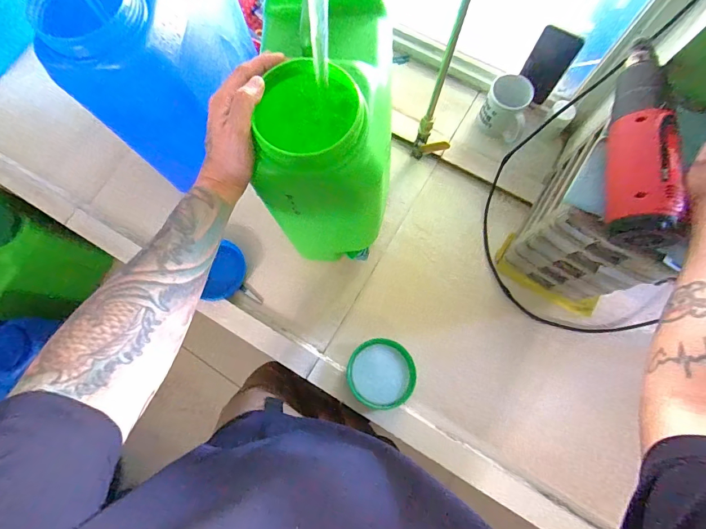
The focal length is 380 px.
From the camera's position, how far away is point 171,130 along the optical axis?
1.912 feet

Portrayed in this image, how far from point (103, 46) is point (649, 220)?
64.4 cm

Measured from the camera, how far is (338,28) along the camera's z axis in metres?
0.46

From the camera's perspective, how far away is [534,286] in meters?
0.74

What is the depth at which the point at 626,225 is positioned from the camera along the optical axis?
1.405 ft

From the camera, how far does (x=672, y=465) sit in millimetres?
236

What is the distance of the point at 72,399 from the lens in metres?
0.27

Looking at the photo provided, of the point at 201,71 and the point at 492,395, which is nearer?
the point at 201,71

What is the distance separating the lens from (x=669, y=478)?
0.758ft

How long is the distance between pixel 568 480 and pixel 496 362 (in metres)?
0.22

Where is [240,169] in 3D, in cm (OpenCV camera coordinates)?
(-11.7, -9.9, 39.7)

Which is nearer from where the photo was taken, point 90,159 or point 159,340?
point 159,340

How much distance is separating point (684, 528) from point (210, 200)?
42.4 centimetres

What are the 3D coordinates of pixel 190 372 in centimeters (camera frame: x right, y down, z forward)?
(-58.7, 39.0, 137.9)

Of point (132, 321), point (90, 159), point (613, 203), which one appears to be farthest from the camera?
point (90, 159)

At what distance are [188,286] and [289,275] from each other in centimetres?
43.0

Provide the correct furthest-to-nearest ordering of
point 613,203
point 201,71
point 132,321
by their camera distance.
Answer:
point 201,71, point 613,203, point 132,321

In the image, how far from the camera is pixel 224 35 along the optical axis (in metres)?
0.61

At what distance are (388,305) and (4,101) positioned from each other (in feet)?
3.44

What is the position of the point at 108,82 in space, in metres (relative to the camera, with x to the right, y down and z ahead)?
(-0.315, -0.235, 0.491)

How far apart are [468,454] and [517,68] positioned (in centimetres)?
74.1

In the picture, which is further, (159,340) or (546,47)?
(546,47)

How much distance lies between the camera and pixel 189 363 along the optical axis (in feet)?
4.52
